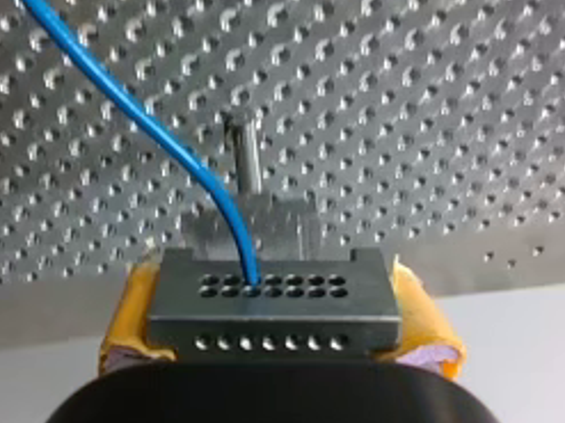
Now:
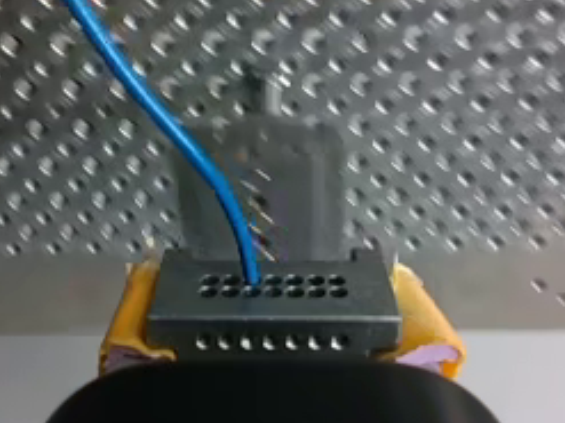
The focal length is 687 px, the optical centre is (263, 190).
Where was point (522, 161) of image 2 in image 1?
[465, 164]
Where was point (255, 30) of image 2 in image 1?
[232, 88]
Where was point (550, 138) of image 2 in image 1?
[486, 145]
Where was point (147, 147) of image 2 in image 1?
[144, 185]
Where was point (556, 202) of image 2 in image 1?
[498, 192]
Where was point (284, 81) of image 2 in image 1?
[258, 123]
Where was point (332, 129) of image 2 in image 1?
[302, 155]
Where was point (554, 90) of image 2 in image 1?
[487, 108]
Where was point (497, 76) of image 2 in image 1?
[438, 102]
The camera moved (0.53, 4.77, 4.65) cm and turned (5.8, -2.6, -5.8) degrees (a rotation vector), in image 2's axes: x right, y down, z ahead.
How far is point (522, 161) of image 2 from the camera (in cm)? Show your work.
Match in image 1: (465, 164)
Lens distortion: small
Without the rotation = (465, 164) rotated by (-5.8, 2.6, 5.8) degrees = (498, 256)
Parallax in y = 256 − 161 = 95 px
Pixels from centre = 256 − 190 = 66 px
Depth = (focal length × move down − pixels from centre × move ahead) / parallax = (687 × 4.77 − 66 × 4.65) / 95 = (3276.99 − 306.9) / 95 = 2970.09 / 95 = 31.3 cm
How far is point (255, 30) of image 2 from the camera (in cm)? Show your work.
Match in image 1: (232, 88)
Lens distortion: small
Without the rotation = (232, 88) rotated by (-5.8, 2.6, 5.8) degrees = (270, 157)
Parallax in y = 157 − 30 = 127 px
Pixels from centre = 157 − 190 = -33 px
Depth = (focal length × move down − pixels from centre × move ahead) / parallax = (687 × 4.77 − (-33) × 4.65) / 127 = (3276.99 − (-153.45)) / 127 = 3430.44 / 127 = 27.0 cm
